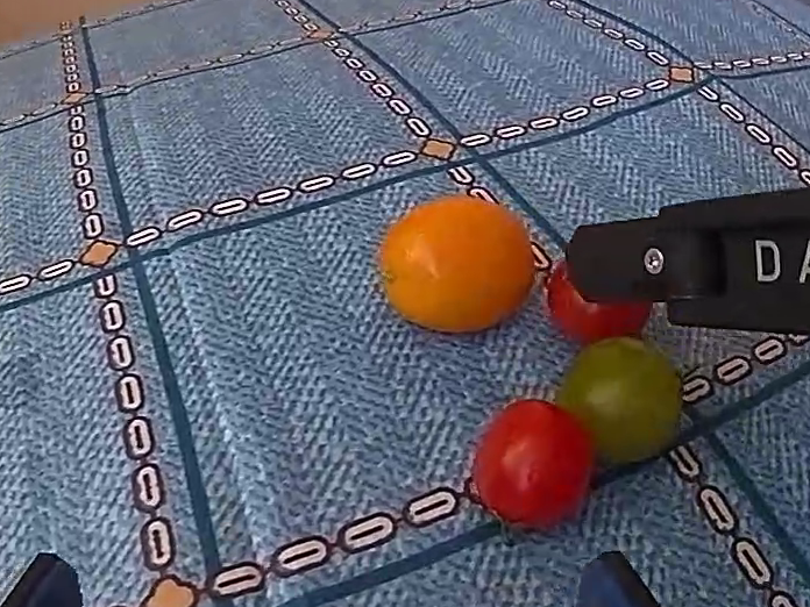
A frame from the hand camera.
(1) In a vertically flipped version of this photo, is the green tomato at x=619, y=390 on the right or left?
Solution: right
(2) Reading the photo row by row from the top, which of the green tomato at x=619, y=390 or the orange at x=457, y=258 would you reach first?
Solution: the orange
(3) Which side of the orange at x=457, y=258 is the green tomato at x=619, y=390 on, right or left?
Solution: right
